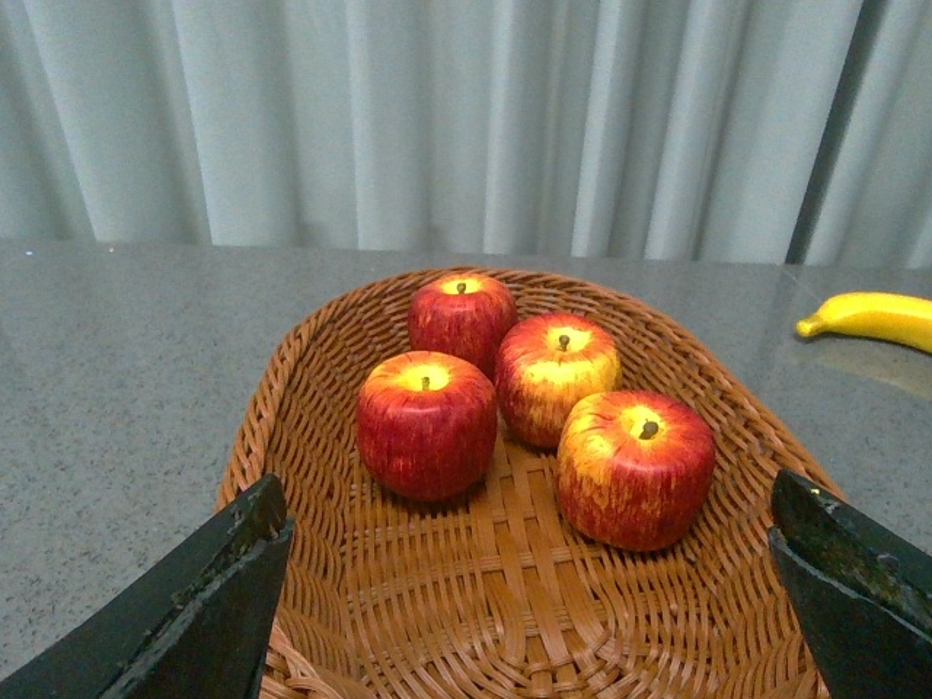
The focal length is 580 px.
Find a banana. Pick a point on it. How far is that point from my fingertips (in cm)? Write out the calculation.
Where the fingertips would meet: at (516, 480), depth ≈ 10.2 cm
Banana: at (862, 313), depth ≈ 47.9 cm
Ahead = object depth - fingertip depth = 47.9 - 10.2 = 37.7 cm
Right of the fingertips ≈ 32.2 cm
Down from the fingertips ≈ -5.8 cm
Straight-line distance = √(ahead² + right² + down²) = √(37.7² + 32.2² + (-5.8)²) = 49.9 cm
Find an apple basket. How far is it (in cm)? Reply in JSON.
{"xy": [476, 596], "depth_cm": 24.7}
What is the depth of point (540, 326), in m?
0.33
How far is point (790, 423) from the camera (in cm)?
38.4
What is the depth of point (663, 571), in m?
0.26
